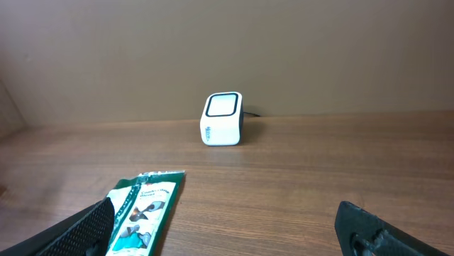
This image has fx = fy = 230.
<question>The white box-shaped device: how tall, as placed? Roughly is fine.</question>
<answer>~3 inches</answer>
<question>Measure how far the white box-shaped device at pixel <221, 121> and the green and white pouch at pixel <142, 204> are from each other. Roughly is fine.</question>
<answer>~9 inches</answer>
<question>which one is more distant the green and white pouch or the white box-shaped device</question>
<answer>the white box-shaped device</answer>
